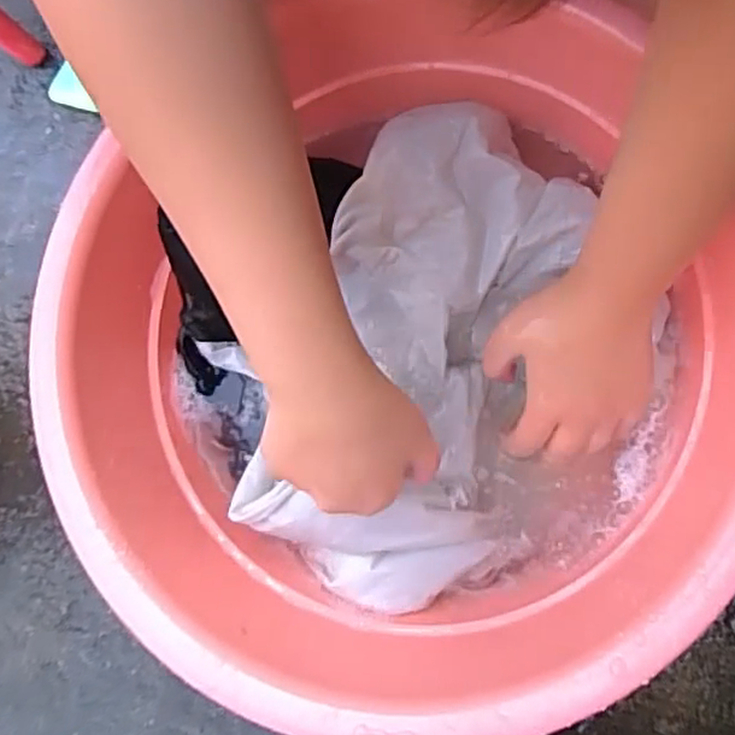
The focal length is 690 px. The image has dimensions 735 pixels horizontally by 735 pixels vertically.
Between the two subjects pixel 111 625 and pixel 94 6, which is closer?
pixel 94 6

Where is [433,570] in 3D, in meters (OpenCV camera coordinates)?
(0.045, 0.126, 0.461)

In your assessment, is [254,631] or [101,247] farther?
[101,247]

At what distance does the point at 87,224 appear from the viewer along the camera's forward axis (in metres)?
0.459

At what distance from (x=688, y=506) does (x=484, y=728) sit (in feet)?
0.524

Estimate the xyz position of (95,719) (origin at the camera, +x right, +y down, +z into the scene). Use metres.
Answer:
(-0.188, 0.246, 0.564)

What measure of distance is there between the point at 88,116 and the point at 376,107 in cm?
29.9

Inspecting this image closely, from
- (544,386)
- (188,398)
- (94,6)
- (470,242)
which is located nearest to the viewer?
(94,6)

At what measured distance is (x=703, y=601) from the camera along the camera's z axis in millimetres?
350

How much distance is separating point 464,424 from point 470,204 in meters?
0.148

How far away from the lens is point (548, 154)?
507 millimetres

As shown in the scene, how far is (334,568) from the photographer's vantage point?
473 mm

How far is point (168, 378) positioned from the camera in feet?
1.686

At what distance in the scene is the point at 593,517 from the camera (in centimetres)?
44.7

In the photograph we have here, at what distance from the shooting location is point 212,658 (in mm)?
410

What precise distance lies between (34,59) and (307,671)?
1.885 feet

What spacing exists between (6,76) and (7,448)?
334 millimetres

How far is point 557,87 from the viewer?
44.1 cm

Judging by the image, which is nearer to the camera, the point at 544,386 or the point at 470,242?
the point at 544,386

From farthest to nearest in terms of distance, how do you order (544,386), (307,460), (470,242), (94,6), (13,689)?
(13,689)
(470,242)
(544,386)
(307,460)
(94,6)

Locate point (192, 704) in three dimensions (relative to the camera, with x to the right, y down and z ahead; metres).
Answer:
(-0.121, 0.238, 0.559)

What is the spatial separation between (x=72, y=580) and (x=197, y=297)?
0.824 ft

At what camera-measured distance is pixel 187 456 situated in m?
0.514
